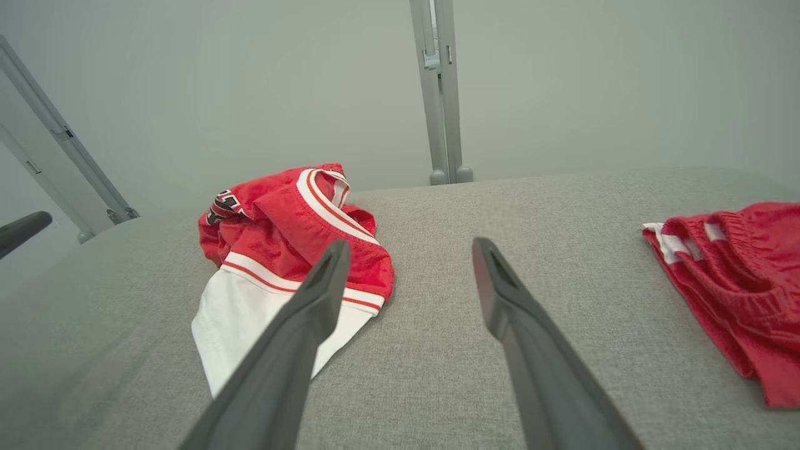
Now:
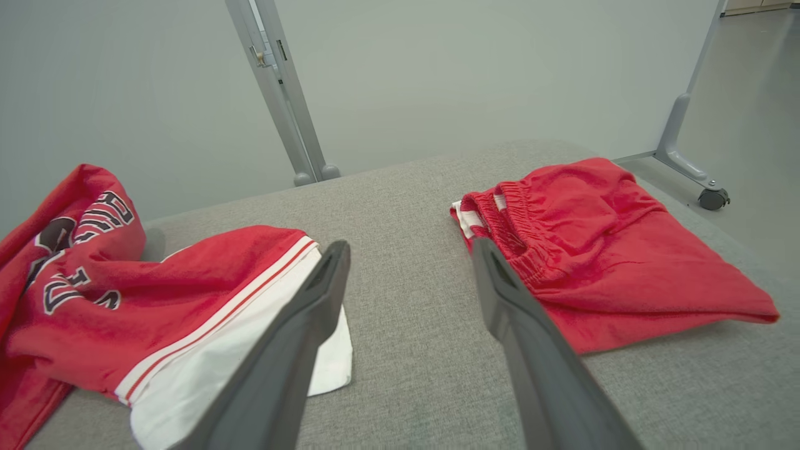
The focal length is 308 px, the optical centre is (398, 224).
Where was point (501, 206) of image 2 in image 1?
[714, 236]
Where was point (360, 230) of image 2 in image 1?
[538, 234]
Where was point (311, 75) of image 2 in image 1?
[469, 79]
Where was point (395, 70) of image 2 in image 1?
[555, 78]
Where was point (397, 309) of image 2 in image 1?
[594, 319]
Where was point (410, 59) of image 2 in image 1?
[574, 68]
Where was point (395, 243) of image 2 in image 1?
[580, 254]
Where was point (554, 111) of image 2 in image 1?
[731, 138]
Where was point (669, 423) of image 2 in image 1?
out of view
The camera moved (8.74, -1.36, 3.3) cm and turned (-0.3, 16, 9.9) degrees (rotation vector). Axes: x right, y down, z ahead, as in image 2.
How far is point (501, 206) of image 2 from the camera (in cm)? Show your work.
In image 1: (714, 236)
Lens distortion: too large to triangulate
Estimated depth ≈ 25.5 cm
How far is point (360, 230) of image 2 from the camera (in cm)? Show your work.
In image 1: (538, 234)
Lens distortion: small
Corrected for the turn = (538, 234) rotated by (0.3, -16, -9.9) degrees = (444, 216)
Shift in x = 444 − 360 = 84 px
Pixels from centre = 444 − 398 = 46 px
Depth = (focal length × move right − pixels from centre × move ahead) ÷ shift = (308 × 8.74 − 46 × 3.3) ÷ 84 = (2691.92 − 151.8) ÷ 84 = 2540.12 ÷ 84 = 30.2 cm
